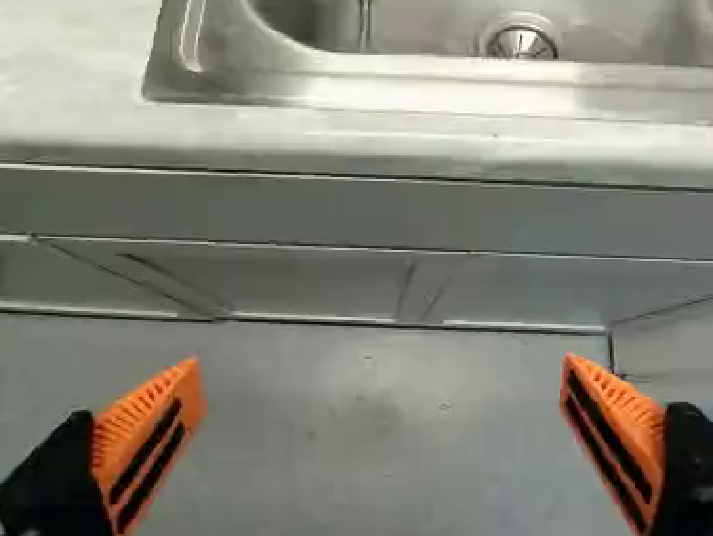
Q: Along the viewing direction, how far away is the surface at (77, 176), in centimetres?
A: Roughly 32.9 centimetres from the viewpoint.
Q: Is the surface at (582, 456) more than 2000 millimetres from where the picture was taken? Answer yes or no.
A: no
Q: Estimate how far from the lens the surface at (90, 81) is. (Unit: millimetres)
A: The surface at (90, 81) sits about 301 millimetres away.
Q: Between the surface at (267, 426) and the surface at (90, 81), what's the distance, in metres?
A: I get 0.899 metres.
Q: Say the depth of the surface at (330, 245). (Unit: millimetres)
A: Somewhere near 465 millimetres.
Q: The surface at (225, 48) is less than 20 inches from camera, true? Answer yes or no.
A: yes
